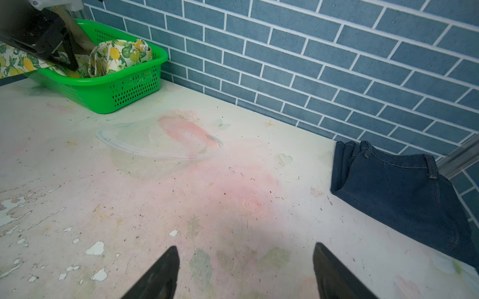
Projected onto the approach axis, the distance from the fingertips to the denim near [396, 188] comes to ten inches.
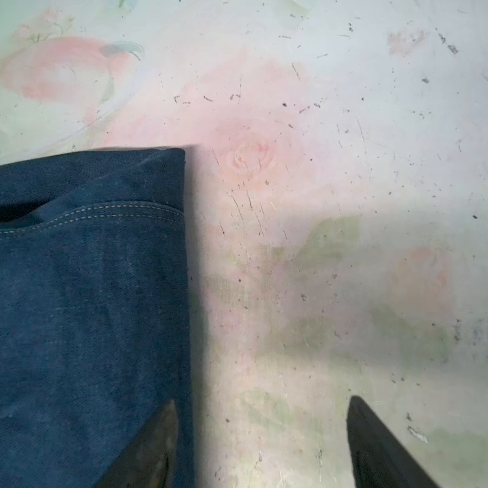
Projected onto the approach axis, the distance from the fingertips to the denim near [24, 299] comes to three inches.
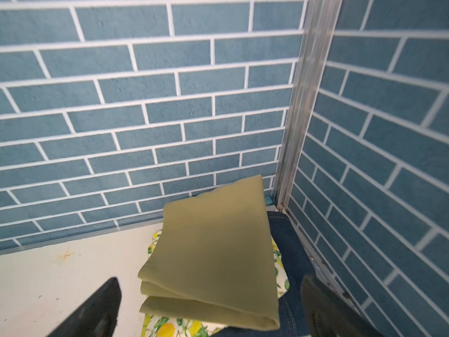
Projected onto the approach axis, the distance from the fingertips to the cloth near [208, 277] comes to four inches.
